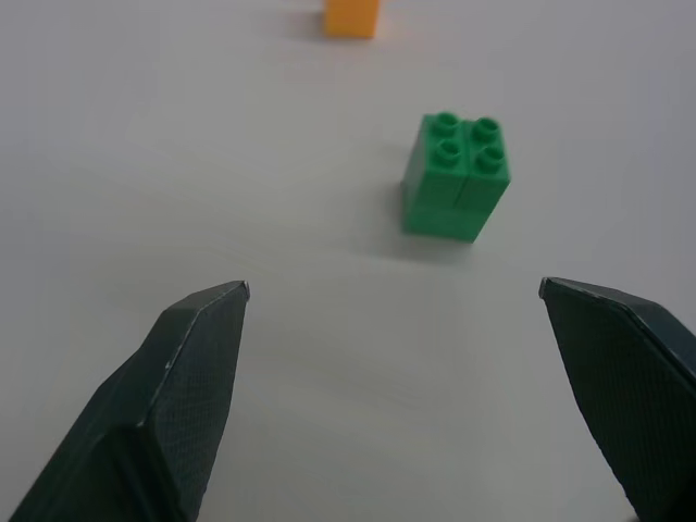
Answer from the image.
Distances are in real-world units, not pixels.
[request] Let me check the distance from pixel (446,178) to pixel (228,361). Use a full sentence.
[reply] Going straight from pixel (446,178) to pixel (228,361) covers 0.100 metres.
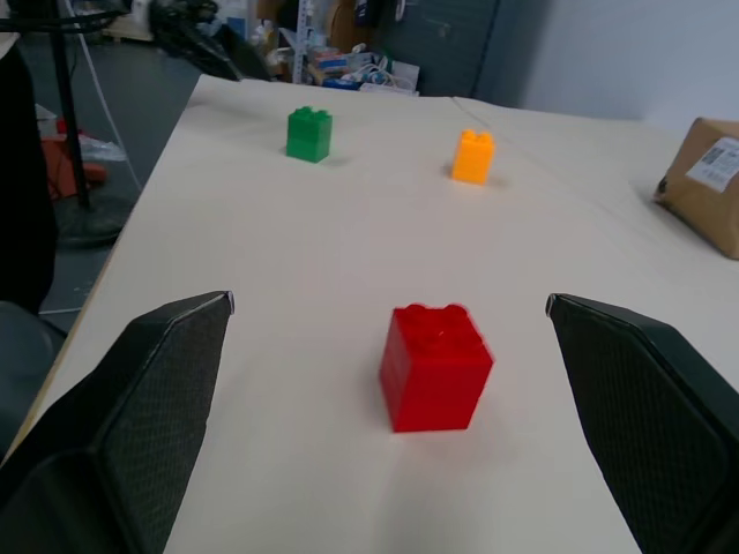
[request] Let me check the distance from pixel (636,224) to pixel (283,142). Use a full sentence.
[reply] Going straight from pixel (636,224) to pixel (283,142) covers 0.331 metres.
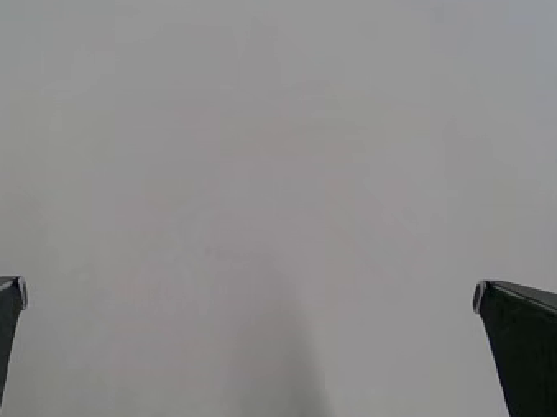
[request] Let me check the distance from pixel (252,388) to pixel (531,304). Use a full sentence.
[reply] Going straight from pixel (252,388) to pixel (531,304) covers 0.071 metres.
